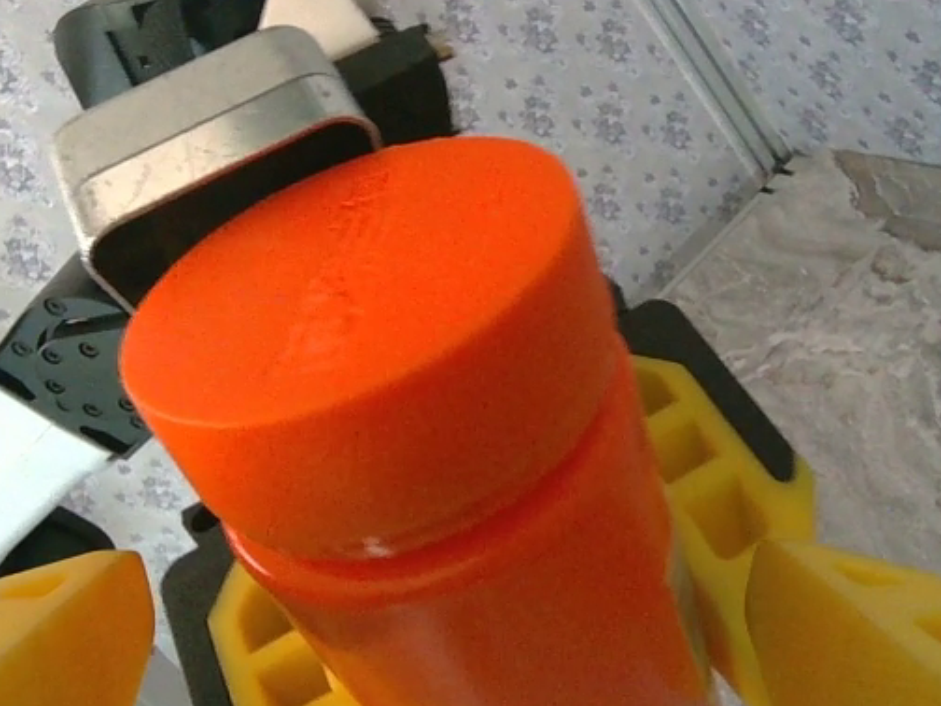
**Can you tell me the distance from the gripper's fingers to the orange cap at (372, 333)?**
4.8 centimeters

